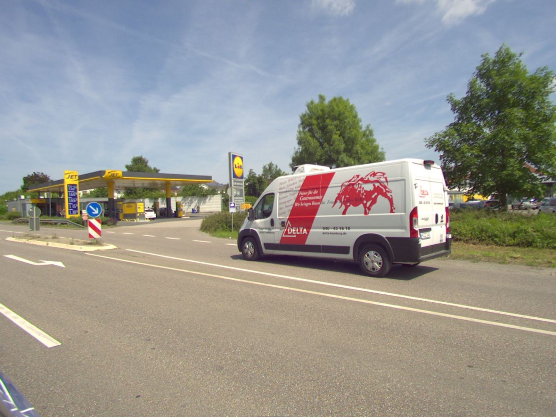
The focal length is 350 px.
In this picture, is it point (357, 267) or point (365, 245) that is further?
point (357, 267)

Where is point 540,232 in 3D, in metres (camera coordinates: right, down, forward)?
(9.42, 0.84, 12.54)

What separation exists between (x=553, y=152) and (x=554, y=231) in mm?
6677

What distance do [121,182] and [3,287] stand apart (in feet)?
132

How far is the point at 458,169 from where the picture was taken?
6.40 m

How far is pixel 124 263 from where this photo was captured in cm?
1005

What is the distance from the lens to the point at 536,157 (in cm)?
1652

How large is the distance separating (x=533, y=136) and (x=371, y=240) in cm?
1478

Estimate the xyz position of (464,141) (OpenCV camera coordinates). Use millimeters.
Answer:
(10531, -3672, 19737)

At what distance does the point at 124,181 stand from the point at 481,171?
42.6 meters

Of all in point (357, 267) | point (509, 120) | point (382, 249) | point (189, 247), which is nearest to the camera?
point (382, 249)

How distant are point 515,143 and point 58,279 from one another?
2175 centimetres

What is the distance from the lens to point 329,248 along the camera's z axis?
823 cm

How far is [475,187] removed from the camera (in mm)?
7213

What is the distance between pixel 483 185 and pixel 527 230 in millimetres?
7227

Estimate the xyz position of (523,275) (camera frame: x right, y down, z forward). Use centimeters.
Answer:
(522, 139, 744)

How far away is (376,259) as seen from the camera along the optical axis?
7.46m

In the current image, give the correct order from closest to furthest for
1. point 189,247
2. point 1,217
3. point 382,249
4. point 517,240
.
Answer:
point 382,249
point 517,240
point 189,247
point 1,217

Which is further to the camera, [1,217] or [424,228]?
[1,217]

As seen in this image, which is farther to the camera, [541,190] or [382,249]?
[541,190]

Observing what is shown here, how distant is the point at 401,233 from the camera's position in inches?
278

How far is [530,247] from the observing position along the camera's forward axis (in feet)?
41.0

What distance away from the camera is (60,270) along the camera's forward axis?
9211 millimetres
